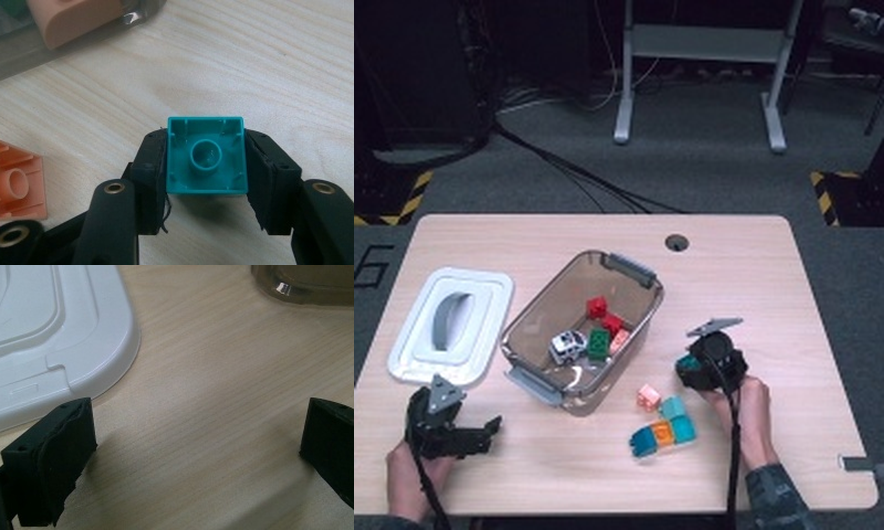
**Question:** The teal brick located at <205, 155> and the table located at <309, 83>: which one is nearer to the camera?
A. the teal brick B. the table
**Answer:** A.

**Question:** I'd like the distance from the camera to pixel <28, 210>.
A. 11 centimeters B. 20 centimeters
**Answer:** A.

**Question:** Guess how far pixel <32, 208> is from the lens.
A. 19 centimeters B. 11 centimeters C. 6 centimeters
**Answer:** B.

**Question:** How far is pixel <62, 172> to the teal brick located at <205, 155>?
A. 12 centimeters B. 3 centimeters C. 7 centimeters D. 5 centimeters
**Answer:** C.

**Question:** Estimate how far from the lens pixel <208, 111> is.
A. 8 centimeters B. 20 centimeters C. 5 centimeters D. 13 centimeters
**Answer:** D.

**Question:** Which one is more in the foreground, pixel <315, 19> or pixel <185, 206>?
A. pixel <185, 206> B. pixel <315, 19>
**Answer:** A.

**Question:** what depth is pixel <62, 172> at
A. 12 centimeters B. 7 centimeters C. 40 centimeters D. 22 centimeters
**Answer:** A.

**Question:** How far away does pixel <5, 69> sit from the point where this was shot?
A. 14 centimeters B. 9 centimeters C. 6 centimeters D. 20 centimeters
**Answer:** A.

